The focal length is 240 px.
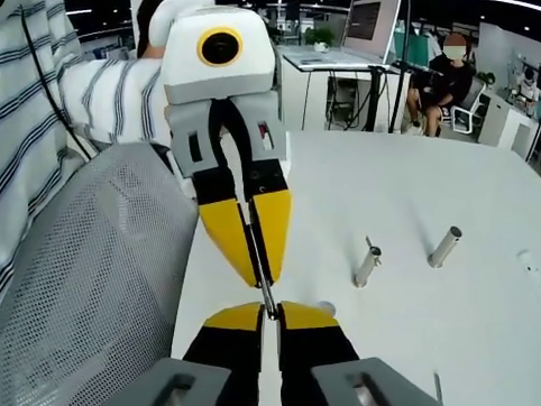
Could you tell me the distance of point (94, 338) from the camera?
0.515 feet

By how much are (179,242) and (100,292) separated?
14.5 centimetres

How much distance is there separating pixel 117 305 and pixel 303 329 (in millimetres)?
224

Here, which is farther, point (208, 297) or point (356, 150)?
point (356, 150)

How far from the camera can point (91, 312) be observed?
16.8cm

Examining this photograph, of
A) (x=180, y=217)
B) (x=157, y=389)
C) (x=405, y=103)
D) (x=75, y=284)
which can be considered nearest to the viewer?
(x=157, y=389)

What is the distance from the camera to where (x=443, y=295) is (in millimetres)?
233

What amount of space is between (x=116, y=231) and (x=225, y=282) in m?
0.145

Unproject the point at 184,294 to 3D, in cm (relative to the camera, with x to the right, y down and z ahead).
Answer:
(-10.1, 10.9, 25.4)

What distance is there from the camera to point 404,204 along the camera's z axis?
0.367m

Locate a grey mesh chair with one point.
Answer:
(86,305)

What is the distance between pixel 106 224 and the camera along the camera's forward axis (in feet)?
0.734

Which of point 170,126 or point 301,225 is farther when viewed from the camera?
point 301,225

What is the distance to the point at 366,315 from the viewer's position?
0.230 m

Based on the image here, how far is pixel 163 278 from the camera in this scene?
281 millimetres

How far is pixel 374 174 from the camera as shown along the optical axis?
0.435 m

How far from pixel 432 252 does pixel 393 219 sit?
0.281 ft

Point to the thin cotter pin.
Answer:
(266,293)

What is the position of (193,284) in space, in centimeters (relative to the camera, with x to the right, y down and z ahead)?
(-9.2, 9.9, 26.5)
